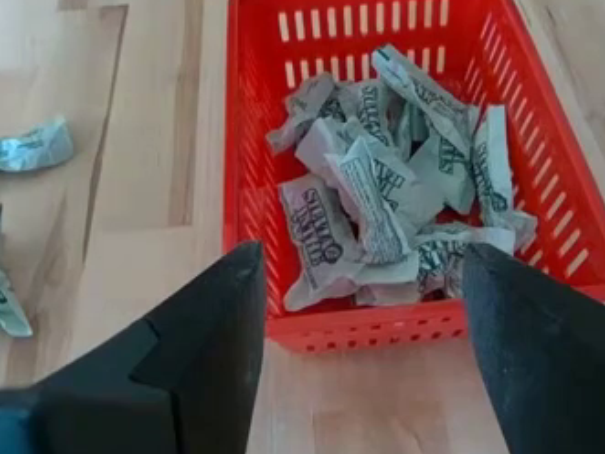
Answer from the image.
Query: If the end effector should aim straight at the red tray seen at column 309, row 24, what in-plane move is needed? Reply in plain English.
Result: Aiming the tool tip at the red tray without moving forward requires 1.2 cm left and 2.5 cm up.
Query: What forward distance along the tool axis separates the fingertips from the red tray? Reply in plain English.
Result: In the gripper's forward direction, the gap from the tips to the red tray measures 16.9 cm.
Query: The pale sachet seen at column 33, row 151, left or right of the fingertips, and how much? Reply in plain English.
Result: The TCP must translate sideways to align with the pale sachet seen at column 33, row 151, by 13.6 cm left.
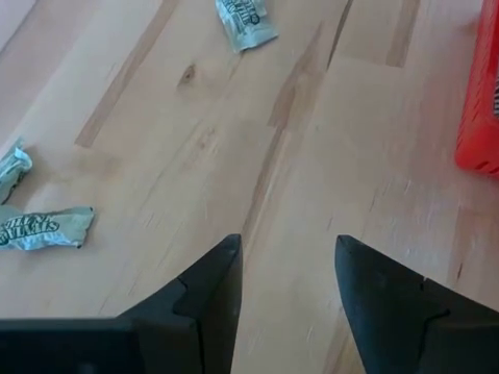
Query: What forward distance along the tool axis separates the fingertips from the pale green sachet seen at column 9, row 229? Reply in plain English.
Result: In the gripper's forward direction, the gap from the tips to the pale green sachet seen at column 9, row 229 measures 5.8 cm.
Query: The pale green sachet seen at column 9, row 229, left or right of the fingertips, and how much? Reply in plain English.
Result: The TCP must translate sideways to align with the pale green sachet seen at column 9, row 229, by 13.9 cm left.
